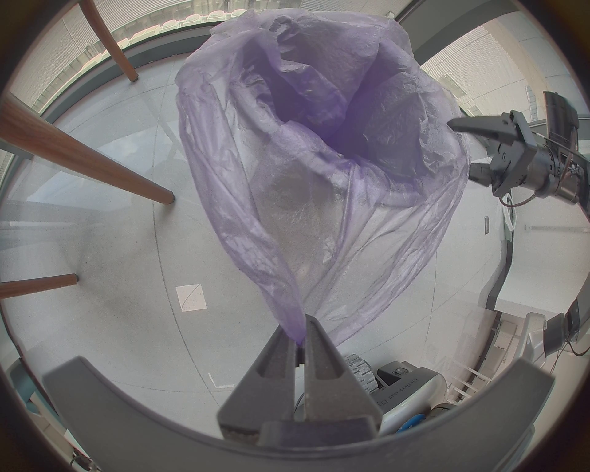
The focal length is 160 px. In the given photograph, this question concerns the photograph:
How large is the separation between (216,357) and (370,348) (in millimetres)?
427

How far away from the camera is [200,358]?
0.921ft

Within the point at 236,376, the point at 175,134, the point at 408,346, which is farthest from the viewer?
the point at 408,346

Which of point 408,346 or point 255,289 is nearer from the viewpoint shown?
point 255,289

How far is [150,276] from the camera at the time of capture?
0.25 metres

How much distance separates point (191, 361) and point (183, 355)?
0.083 feet

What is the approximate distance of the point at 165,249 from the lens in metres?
0.26

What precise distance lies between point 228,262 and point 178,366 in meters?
0.31

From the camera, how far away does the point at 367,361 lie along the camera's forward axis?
40.2 centimetres

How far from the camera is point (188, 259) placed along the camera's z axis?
0.27 m

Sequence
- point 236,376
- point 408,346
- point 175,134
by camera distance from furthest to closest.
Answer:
point 408,346 → point 236,376 → point 175,134

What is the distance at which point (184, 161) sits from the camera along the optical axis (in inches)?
10.37

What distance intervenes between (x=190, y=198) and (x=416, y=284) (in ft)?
2.16

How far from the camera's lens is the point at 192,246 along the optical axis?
275 millimetres

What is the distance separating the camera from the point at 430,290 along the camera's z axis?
453mm

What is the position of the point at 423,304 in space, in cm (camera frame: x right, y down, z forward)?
(45.2, 24.1, 44.8)

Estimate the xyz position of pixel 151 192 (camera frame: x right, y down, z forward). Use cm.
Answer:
(-22.1, -6.8, 18.9)

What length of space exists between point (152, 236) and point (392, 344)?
0.72 meters

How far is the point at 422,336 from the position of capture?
0.47 meters

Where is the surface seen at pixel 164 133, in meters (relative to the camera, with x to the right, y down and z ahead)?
(-0.281, -0.222, 0.245)

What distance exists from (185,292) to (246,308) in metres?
0.13

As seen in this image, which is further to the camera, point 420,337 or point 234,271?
point 420,337
